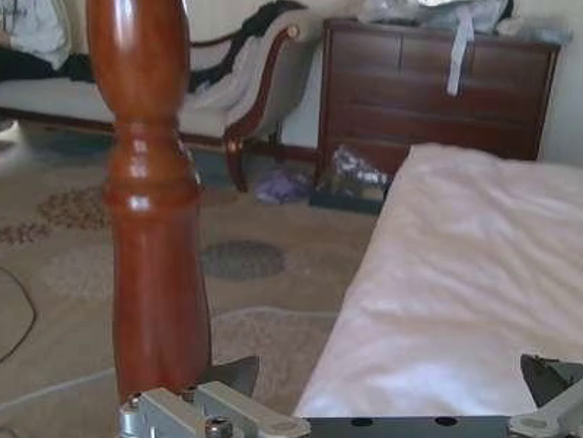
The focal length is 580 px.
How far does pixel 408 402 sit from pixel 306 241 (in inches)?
75.11

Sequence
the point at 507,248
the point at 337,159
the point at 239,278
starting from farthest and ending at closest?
the point at 337,159 → the point at 239,278 → the point at 507,248

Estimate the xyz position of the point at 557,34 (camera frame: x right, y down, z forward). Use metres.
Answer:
(1.258, -0.877, 2.607)

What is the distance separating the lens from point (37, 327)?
1.79 meters

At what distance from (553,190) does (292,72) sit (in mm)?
1975

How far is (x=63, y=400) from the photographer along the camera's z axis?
1.49m

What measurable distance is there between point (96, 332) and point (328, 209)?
137.6cm

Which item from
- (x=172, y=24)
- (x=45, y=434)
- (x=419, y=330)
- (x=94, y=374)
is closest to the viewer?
(x=172, y=24)

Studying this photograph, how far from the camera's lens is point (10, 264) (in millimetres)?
2153

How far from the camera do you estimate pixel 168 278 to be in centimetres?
54.9

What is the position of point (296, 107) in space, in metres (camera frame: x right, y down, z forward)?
(0.038, -0.656, 3.425)

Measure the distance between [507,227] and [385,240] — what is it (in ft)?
0.84

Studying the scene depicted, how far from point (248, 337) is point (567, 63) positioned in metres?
2.41

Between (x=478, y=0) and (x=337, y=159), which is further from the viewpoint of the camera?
(x=337, y=159)

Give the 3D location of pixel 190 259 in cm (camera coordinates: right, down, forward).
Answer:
(-9.4, 3.8, 55.8)

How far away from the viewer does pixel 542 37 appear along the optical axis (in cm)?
262.4

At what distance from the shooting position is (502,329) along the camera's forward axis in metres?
0.70

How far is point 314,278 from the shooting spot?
217.3 centimetres

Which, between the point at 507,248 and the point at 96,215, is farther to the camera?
the point at 96,215

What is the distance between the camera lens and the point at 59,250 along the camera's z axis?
7.497 feet

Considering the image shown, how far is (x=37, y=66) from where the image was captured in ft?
10.73

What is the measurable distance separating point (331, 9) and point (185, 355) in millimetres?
2763
